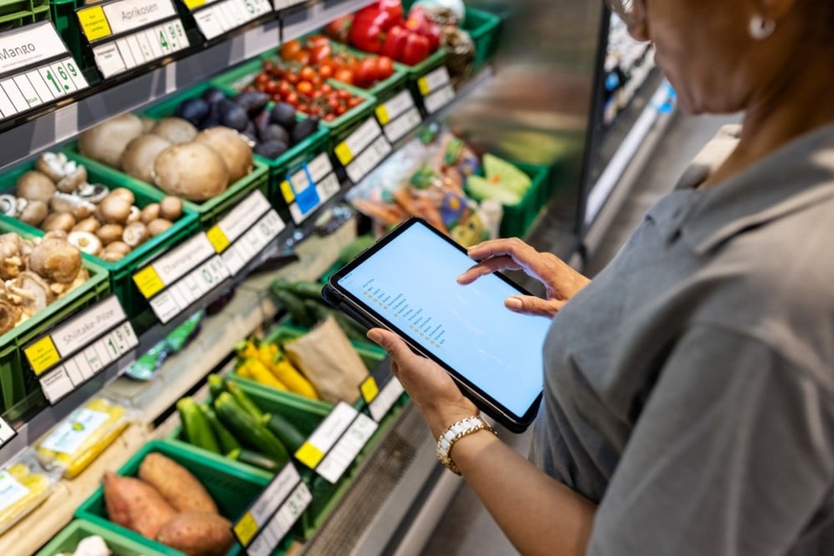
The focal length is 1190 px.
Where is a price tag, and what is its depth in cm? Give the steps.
Pixel: (81, 348)
Edge pixels: (38, 378), (126, 315)
Size in the image = √((126 − 38)² + (378 − 315)²) = 108 px
Physical size ≈ 13.4 cm
Depth = focal length × physical size ÷ size in the image = 1190 × 13.4 ÷ 108 = 147.6 cm
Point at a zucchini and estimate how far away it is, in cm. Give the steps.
Pixel: (249, 429)
Edge pixels: (216, 399), (286, 461)
Size in the image = √((286 − 216)² + (461 − 399)²) = 94 px
Physical size ≈ 14.6 cm
Depth = focal length × physical size ÷ size in the image = 1190 × 14.6 ÷ 94 = 184.8 cm
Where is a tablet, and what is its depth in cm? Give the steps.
Pixel: (449, 317)
Edge pixels: (366, 250), (541, 391)
Size in the image = √((541 − 366)² + (391 − 250)²) = 225 px
Physical size ≈ 27.5 cm
Depth = focal length × physical size ÷ size in the image = 1190 × 27.5 ÷ 225 = 145.4 cm
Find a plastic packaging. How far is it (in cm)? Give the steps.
Pixel: (83, 436)
Edge pixels: (43, 464), (124, 407)
Size in the image = √((124 − 43)² + (464 − 407)²) = 99 px
Physical size ≈ 14.7 cm
Depth = focal length × physical size ÷ size in the image = 1190 × 14.7 ÷ 99 = 176.7 cm
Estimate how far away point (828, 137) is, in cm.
103.4
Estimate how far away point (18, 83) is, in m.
1.35
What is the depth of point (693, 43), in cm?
105.7
